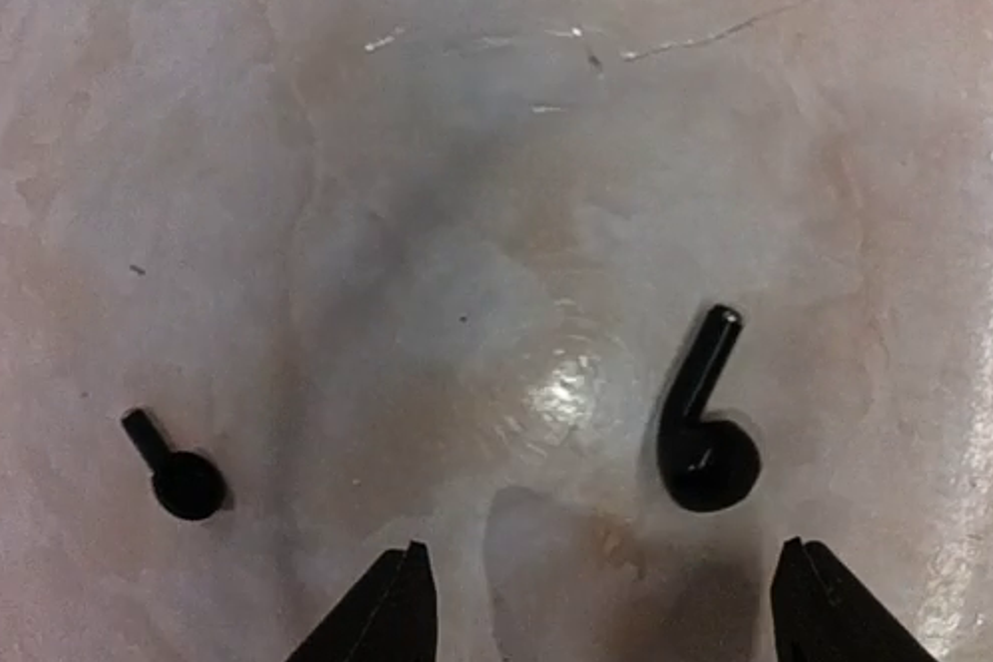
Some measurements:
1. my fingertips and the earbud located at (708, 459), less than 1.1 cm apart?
No.
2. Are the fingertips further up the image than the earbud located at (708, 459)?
No.
